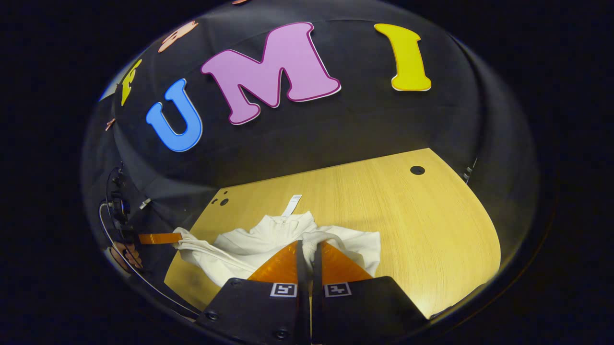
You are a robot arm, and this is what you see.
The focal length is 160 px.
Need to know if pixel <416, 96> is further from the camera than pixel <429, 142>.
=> No
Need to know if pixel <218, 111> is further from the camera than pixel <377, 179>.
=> No
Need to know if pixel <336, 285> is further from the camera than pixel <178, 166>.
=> No
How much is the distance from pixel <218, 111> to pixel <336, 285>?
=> Around 0.535 m
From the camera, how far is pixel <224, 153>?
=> Around 0.539 m
